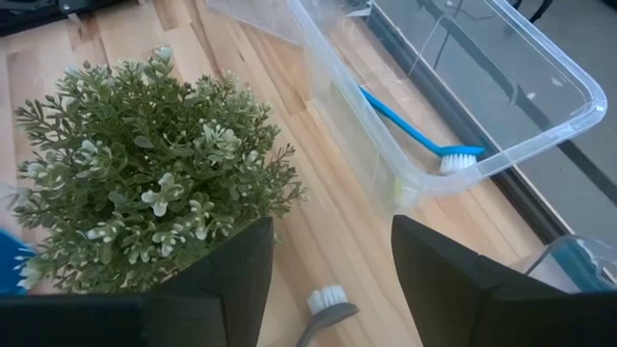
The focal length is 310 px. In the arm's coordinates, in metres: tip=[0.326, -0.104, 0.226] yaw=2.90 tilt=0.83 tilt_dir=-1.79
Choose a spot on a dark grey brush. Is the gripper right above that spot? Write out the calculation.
Dark grey brush: at (328, 304)
Going straight down, the gripper lands at: (323, 295)
Gap right in the picture ≈ 0.004 m
Gap up in the picture ≈ -0.008 m
Picture right, in the arm's axes = (cos(yaw), sin(yaw)) = (cos(2.90), sin(2.90)) = (-0.971, 0.239)
Picture up, in the arm's axes = (-sin(yaw), cos(yaw)) = (-0.239, -0.971)
Move = gap right × picture right + gap up × picture up = 0.004 × (-0.971, 0.239) + (-0.008) × (-0.239, -0.971) = (-0.002, 0.009) m
Goal = tip + move = (0.326, -0.104) + (-0.002, 0.009) = (0.324, -0.095) m
Length of the move = √((-0.002)² + 0.009²) = 0.009 m
Lined up (within 0.02 m)? 0.009 < 0.02, so yes
